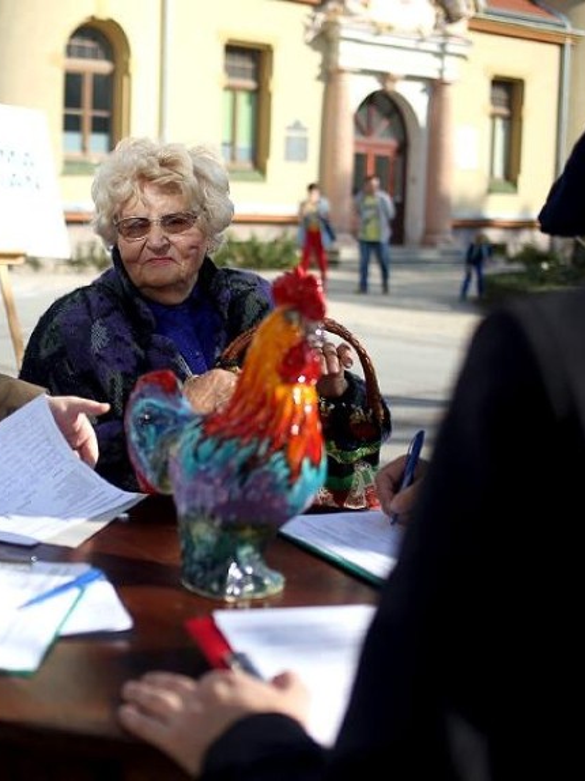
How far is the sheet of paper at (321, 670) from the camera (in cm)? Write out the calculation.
Edges: (213, 614), (374, 614)
Real size ≈ 18.2 cm
Size in the image = 374 - 213 = 161 px
Focal length ≈ 1130 px
Depth = focal length * real size / size in the image = 1130 * 18.2 / 161 = 127.7 cm
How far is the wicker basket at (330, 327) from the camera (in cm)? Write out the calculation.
Edges: (220, 355), (385, 418)
Real size ≈ 36.1 cm
Size in the image = sqrt((385 - 220)^2 + (418 - 355)^2) = 177 px
Depth = focal length * real size / size in the image = 1130 * 36.1 / 177 = 230.5 cm
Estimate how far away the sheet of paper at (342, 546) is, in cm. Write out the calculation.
Edges: (285, 524), (388, 578)
Real size ≈ 19.1 cm
Size in the image = sqrt((388 - 285)^2 + (578 - 524)^2) = 116 px
Depth = focal length * real size / size in the image = 1130 * 19.1 / 116 = 186.1 cm
